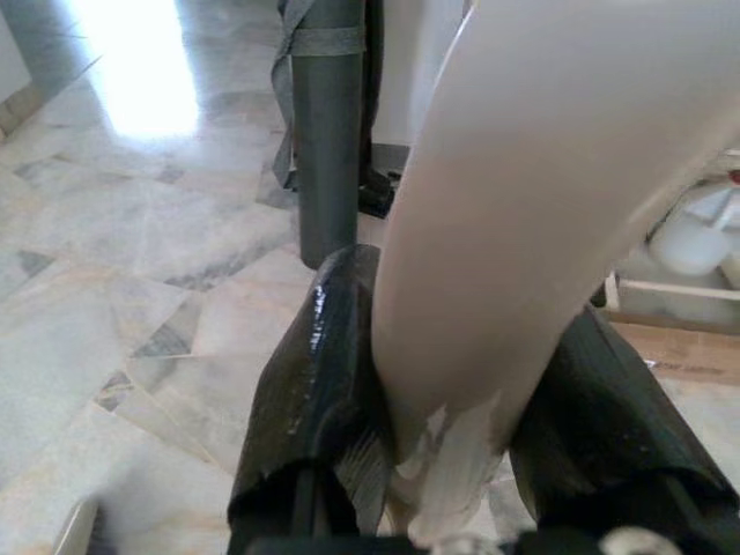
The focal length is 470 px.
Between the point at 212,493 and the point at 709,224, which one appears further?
the point at 709,224

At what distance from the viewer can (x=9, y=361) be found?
0.865 meters

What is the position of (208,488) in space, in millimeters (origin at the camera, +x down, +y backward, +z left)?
(343, -740, 257)

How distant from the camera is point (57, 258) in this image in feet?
3.435

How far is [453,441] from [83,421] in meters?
0.920

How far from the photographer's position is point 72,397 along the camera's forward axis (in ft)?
2.710

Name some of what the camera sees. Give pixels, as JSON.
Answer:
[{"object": "handle", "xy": [509, 230]}]

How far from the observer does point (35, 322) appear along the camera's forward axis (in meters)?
0.925

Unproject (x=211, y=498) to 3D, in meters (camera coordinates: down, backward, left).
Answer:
(0.355, -0.729, 0.250)

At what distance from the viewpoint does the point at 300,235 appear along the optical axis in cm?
104.9

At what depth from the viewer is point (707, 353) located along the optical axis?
895 mm

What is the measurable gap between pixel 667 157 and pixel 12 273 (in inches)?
49.02

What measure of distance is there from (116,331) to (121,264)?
0.191m

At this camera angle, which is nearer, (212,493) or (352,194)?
(212,493)

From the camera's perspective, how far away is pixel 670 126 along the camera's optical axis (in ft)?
0.199

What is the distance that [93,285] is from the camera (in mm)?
999

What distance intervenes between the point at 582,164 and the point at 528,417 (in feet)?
0.114

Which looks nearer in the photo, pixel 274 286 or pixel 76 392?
pixel 76 392
